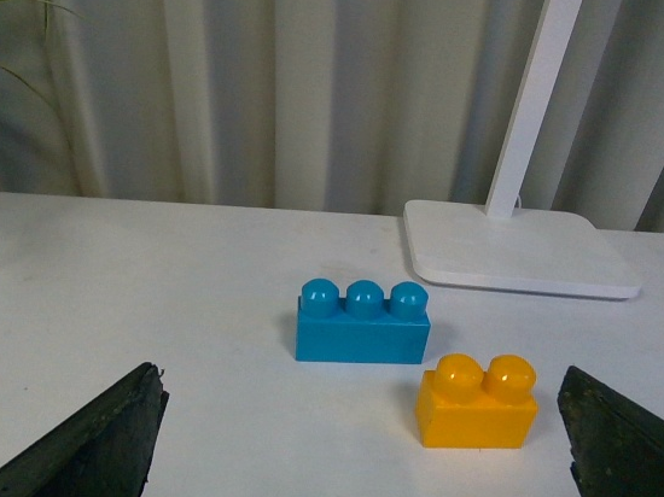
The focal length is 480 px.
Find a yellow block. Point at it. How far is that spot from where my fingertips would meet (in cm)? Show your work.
Where the fingertips would meet: pixel (359, 380), depth: about 10.2 cm
Yellow block: pixel (471, 407), depth: about 28.2 cm
Forward = object depth - fingertip depth = 28.2 - 10.2 = 18.0 cm
Right of the fingertips: about 8.4 cm
Down from the fingertips: about 4.9 cm
Straight-line distance = sqrt(forward^2 + right^2 + down^2) = sqrt(18.0^2 + 8.4^2 + 4.9^2) = 20.5 cm
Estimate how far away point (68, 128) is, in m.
0.610
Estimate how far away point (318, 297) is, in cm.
33.5
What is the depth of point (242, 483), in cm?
27.5
